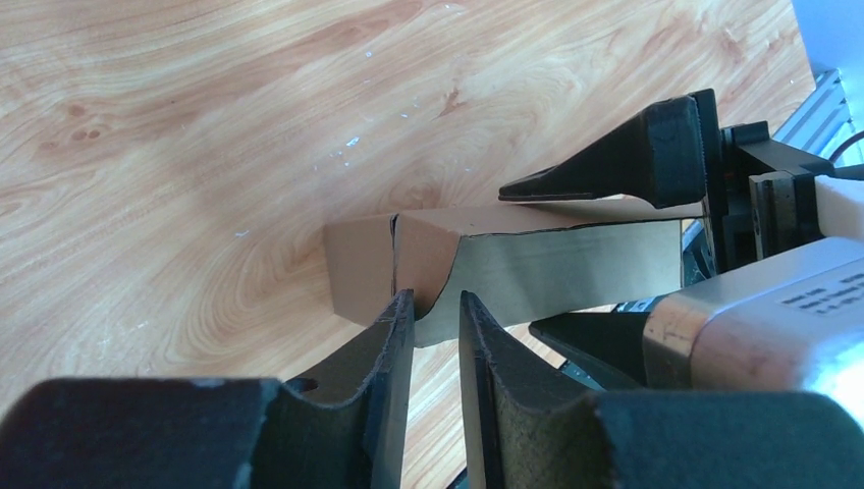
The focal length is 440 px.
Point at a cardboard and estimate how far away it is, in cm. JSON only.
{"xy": [550, 259], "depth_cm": 18.3}
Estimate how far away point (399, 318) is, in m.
0.115
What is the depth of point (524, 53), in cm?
31.6
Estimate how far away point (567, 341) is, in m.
0.189
